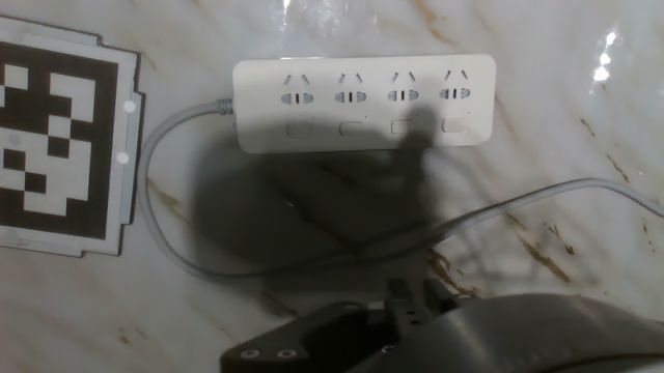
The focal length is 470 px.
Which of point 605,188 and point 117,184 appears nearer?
point 117,184

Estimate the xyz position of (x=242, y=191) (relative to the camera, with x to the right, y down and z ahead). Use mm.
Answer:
(-85, 2, 413)

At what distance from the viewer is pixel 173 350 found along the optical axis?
45.1cm

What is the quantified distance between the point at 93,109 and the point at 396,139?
9.69 inches

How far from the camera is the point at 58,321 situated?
1.414 feet

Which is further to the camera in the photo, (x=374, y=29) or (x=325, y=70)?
(x=374, y=29)

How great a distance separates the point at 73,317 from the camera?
0.431m

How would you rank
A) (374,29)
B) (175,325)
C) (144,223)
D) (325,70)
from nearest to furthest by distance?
(325,70) → (374,29) → (144,223) → (175,325)

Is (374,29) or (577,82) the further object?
(577,82)

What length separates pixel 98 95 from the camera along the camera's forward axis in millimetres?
377

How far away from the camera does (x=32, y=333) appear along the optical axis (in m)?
0.432

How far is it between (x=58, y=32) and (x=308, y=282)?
29.2 centimetres

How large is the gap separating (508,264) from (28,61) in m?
0.452

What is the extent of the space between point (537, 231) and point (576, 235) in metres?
0.039

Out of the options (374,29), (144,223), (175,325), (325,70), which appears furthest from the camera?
(175,325)

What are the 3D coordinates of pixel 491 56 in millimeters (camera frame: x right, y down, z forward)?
(131, -113, 402)

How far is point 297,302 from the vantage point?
44.8 cm

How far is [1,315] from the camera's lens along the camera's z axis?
0.424m

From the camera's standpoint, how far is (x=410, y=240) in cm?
44.1

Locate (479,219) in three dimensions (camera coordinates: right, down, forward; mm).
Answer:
(133, 29, 440)

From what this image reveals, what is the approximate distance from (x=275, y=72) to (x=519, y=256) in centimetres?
28.8

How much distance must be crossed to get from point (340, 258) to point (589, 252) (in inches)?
9.63

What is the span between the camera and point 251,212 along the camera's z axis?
419mm
